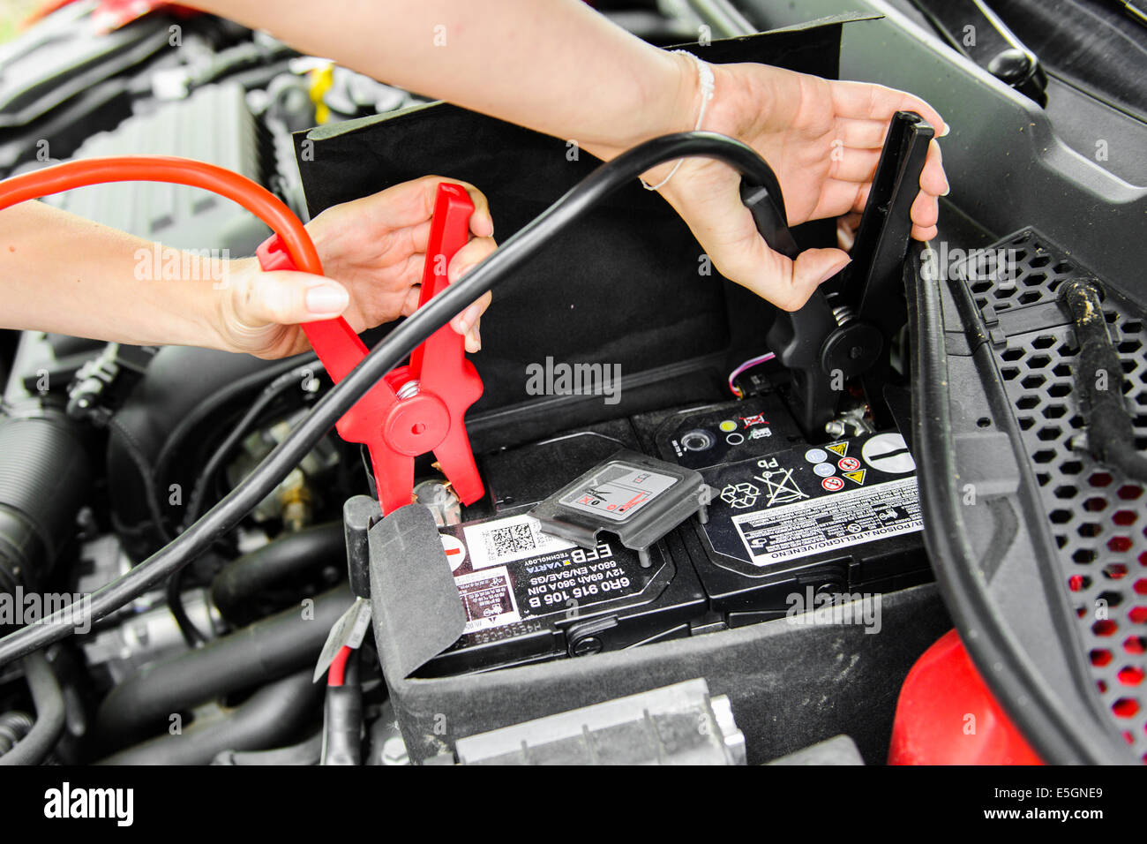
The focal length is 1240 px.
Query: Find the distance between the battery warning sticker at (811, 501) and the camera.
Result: 62.9 cm.
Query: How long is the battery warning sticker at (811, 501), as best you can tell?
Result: 11.0 cm.
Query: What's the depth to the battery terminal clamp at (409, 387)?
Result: 62.2 cm.
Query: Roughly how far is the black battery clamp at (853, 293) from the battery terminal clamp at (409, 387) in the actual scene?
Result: 24.1 cm.
